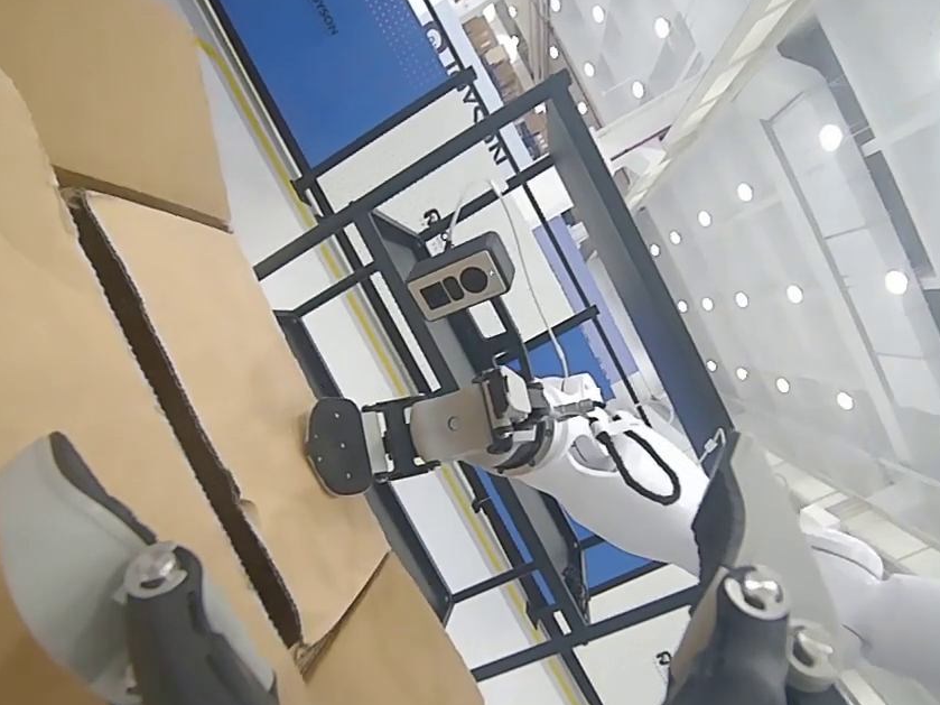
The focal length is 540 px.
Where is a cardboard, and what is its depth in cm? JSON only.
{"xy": [227, 350], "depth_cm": 27.1}
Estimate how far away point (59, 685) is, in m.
0.121
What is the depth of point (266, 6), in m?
2.756
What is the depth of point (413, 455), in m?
0.342
